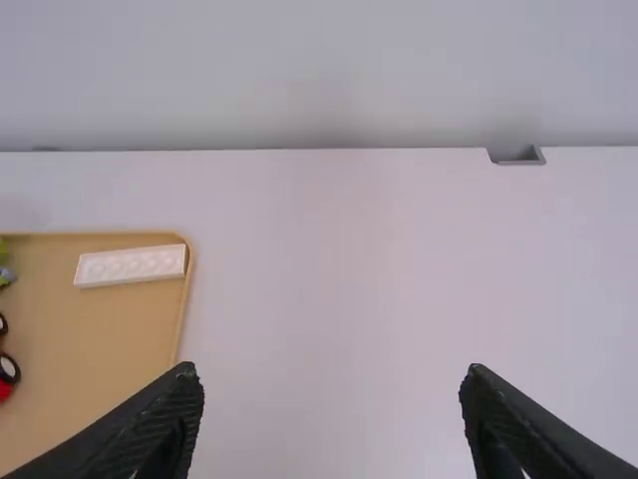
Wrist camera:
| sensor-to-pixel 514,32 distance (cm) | 39 |
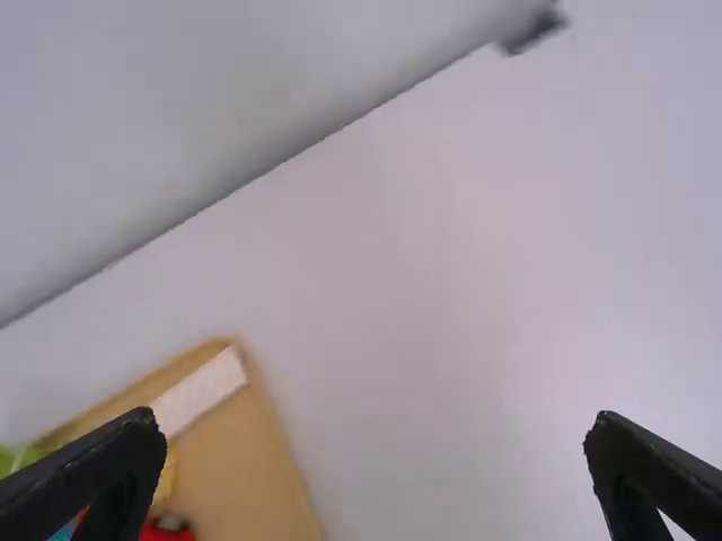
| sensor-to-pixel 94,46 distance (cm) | 30 |
